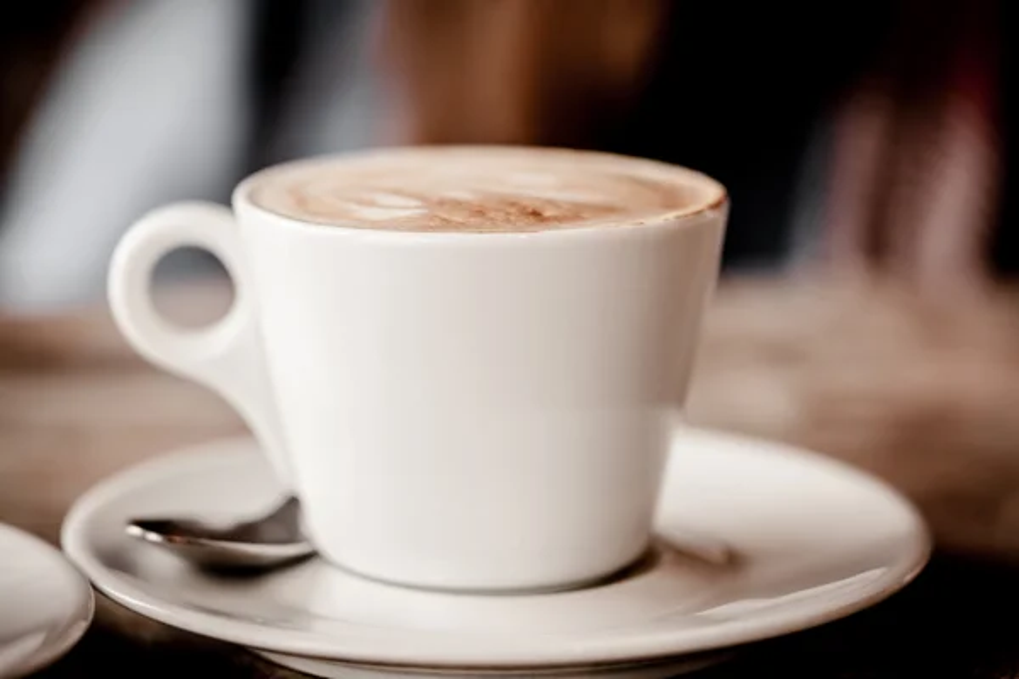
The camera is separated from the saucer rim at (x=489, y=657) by 37.1 cm.
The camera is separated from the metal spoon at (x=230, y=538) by 43.8 cm.
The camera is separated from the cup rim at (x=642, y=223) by 41.5 cm.
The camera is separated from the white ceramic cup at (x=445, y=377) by 41.3 cm.
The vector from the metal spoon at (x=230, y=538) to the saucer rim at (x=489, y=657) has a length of 8.4 cm.
